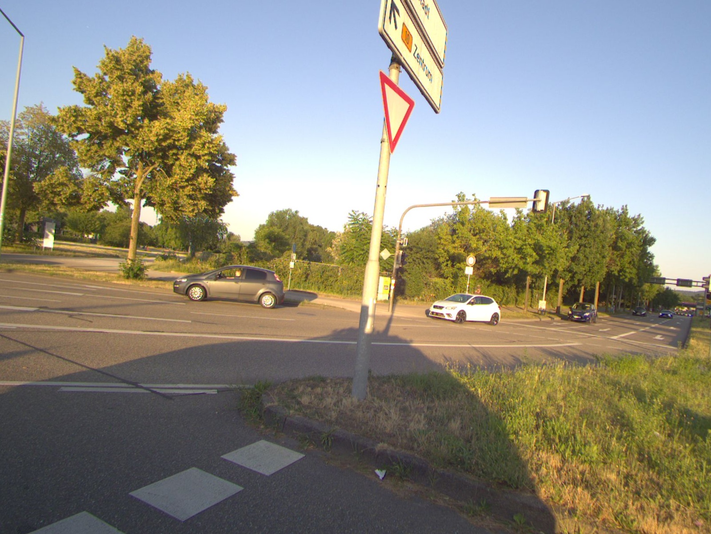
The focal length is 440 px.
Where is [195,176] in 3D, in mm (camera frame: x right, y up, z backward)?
(-6884, 3768, -19671)

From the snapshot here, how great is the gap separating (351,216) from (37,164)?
66.6 ft

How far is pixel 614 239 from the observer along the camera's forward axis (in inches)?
1883

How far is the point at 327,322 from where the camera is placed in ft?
47.1

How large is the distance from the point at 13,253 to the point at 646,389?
32929mm

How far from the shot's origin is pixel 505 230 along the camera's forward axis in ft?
108

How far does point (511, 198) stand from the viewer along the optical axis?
1906 cm

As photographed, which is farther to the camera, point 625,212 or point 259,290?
point 625,212

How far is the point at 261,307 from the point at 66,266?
1339 cm

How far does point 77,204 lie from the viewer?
831 inches

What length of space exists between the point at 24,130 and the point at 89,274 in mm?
14524

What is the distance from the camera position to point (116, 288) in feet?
60.8

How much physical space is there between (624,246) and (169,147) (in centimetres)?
5080

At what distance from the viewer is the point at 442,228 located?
3260cm

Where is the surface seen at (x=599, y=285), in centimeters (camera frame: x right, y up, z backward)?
(3271, -235, -5651)

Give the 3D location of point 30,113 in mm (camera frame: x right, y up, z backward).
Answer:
(-20221, 9216, -29167)

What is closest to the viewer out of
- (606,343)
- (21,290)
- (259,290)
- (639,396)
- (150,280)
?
(639,396)

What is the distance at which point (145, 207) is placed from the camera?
2330 cm

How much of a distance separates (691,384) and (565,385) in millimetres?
3415

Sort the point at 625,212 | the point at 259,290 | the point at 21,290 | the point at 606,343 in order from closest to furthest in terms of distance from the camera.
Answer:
1. the point at 21,290
2. the point at 259,290
3. the point at 606,343
4. the point at 625,212

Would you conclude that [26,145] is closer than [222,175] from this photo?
No

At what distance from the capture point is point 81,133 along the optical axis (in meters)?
20.6

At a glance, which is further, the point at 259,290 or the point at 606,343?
the point at 606,343
